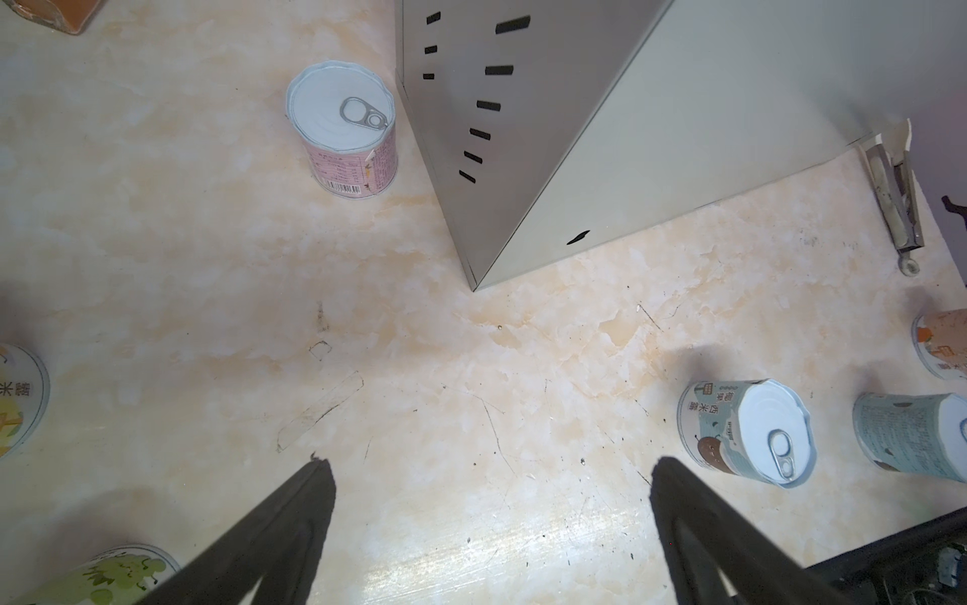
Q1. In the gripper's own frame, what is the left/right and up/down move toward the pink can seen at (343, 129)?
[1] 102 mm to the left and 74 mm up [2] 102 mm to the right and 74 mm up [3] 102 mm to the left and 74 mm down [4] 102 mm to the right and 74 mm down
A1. [1] 102 mm to the left and 74 mm up

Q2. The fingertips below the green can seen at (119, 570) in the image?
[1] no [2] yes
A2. [1] no

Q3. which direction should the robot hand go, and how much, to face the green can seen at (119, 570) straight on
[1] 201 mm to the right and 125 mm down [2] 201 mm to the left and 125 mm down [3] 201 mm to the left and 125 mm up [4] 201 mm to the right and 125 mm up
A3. [2] 201 mm to the left and 125 mm down

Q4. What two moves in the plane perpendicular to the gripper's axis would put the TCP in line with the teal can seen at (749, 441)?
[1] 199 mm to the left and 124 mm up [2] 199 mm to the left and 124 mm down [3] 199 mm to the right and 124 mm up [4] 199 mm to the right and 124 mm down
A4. [4] 199 mm to the right and 124 mm down

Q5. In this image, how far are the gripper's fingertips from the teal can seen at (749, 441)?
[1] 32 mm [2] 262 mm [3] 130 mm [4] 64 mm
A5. [2] 262 mm

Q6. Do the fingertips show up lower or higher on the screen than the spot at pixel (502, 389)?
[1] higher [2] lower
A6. [2] lower

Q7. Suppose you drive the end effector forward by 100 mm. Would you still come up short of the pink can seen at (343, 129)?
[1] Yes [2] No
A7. [1] Yes

